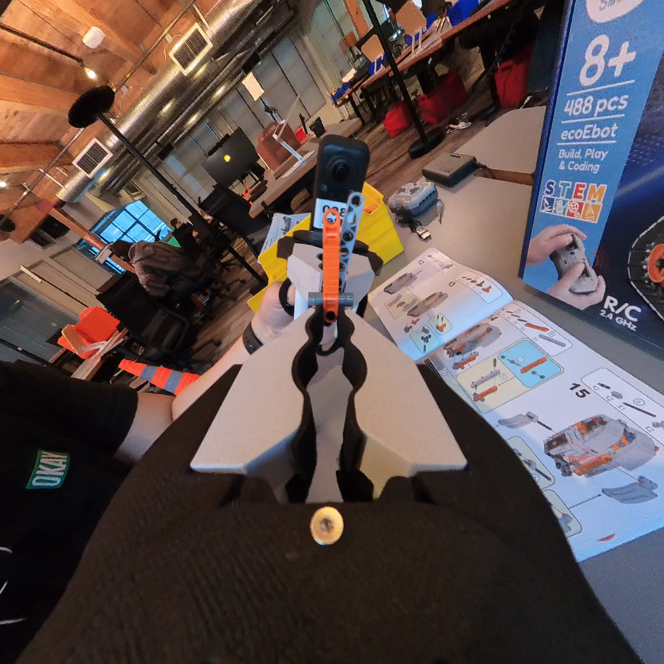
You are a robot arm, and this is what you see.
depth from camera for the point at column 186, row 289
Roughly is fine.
Around 294 centimeters.

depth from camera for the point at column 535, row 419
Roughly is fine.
Around 21 centimeters.

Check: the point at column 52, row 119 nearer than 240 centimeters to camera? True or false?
False.

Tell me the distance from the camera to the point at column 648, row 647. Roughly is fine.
Around 13 centimeters.

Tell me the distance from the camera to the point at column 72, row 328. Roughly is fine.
Around 233 centimeters.

